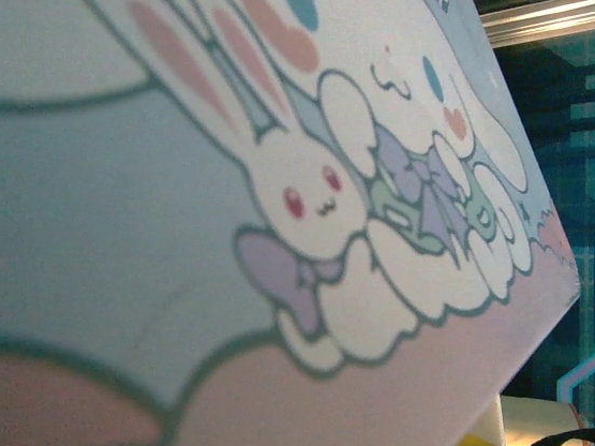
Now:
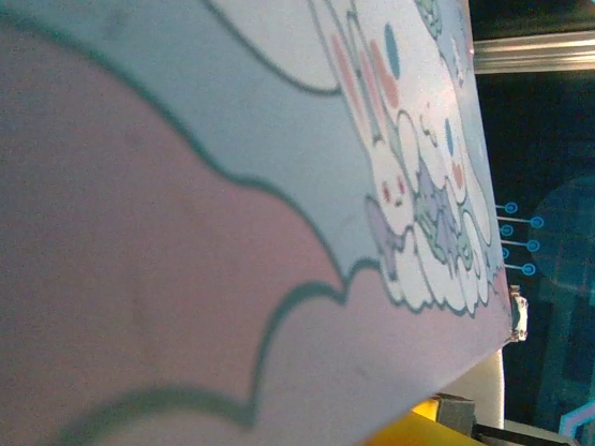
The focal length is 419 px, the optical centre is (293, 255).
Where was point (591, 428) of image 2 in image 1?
[586, 387]
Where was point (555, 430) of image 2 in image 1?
[553, 397]
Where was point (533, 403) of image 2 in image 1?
[530, 374]
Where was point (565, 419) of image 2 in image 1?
[561, 383]
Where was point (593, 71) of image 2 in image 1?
[535, 43]
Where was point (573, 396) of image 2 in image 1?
[564, 359]
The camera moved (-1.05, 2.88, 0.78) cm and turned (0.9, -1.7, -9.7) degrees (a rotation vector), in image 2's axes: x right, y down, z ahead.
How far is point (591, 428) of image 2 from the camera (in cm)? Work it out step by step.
Same point in image 1: (586, 387)
Lens distortion: small
With the camera's turn undone = (586, 387) rotated by (-0.9, 1.7, 9.7) degrees = (579, 447)
Shift in y = 447 - 428 = 19 px
Pixels from centre = 447 - 255 = 192 px
Depth = (focal length · move down - pixels from centre · move ahead) / shift = (419 · 2.88 - 192 · 0.78) / 19 = (1206.72 - 149.76) / 19 = 1056.96 / 19 = 55.6 cm
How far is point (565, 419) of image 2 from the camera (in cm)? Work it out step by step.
Same point in image 1: (561, 383)
Lens distortion: small
With the camera's turn undone = (561, 383) rotated by (-0.9, 1.7, 9.7) degrees = (554, 438)
Shift in y = 438 - 419 = 19 px
Pixels from centre = 438 - 255 = 183 px
Depth = (focal length · move down - pixels from centre · move ahead) / shift = (419 · 2.88 - 183 · 0.78) / 19 = (1206.72 - 142.74) / 19 = 1063.98 / 19 = 56.0 cm
